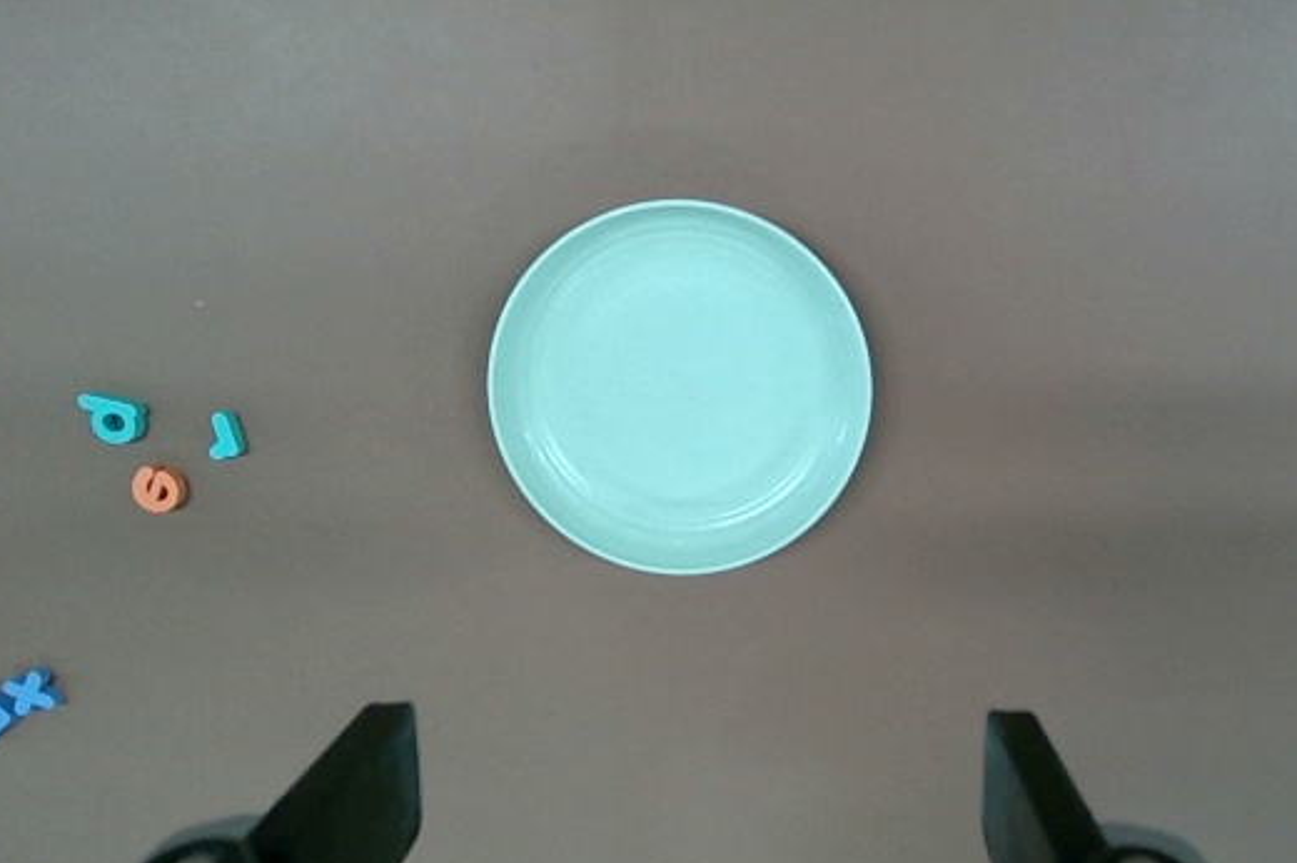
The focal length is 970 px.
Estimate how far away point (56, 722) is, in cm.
56.9
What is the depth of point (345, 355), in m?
0.524
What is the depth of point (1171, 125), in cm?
49.8
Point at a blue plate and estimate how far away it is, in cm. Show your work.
Position in the image: (682, 377)
Endpoints: (513, 471), (850, 302)
Span in pixels = sqrt((850 - 513)^2 + (471 - 302)^2) = 377 px
Physical span: about 19.9 cm
Distance from the camera = focal length * physical span / span in pixels = 970 * 19.9 / 377 = 51.2 cm
